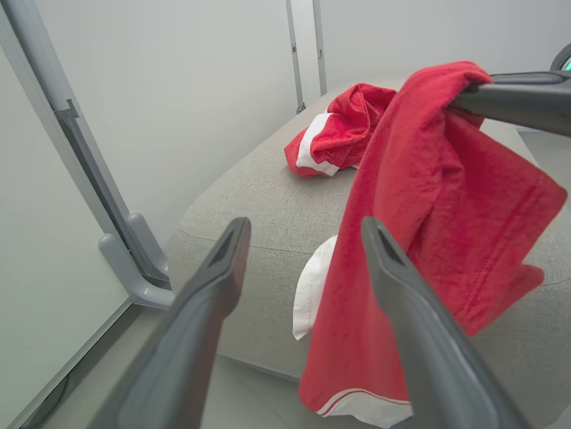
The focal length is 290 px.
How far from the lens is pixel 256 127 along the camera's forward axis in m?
1.127

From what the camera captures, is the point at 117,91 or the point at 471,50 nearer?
the point at 117,91

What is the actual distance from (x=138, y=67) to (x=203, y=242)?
495 millimetres

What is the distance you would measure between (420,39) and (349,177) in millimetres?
999

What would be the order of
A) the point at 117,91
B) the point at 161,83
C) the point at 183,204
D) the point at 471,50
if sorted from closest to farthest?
the point at 117,91, the point at 161,83, the point at 183,204, the point at 471,50

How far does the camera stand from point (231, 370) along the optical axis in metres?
0.595

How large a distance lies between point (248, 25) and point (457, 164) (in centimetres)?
110.1

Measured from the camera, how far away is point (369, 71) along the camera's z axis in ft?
3.915

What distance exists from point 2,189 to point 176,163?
0.369 metres

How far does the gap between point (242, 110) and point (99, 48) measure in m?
0.506

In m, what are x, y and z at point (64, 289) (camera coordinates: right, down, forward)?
(-0.414, 0.140, 0.576)

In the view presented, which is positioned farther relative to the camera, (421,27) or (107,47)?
(421,27)

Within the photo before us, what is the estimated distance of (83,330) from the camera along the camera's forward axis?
61.5cm

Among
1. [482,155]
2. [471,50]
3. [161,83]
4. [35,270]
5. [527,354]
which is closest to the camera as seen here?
[482,155]

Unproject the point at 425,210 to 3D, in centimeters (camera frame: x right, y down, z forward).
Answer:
(7.1, -0.2, 14.1)

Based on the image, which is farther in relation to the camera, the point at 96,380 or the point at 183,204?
the point at 183,204

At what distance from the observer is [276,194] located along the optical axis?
415 millimetres

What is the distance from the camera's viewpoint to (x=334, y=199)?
0.374 meters

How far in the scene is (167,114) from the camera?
2.452 ft

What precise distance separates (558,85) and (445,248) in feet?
0.304

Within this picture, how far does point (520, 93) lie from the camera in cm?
12.1

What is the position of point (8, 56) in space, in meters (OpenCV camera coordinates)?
(-0.430, -0.244, 0.456)

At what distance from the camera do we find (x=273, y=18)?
1148mm
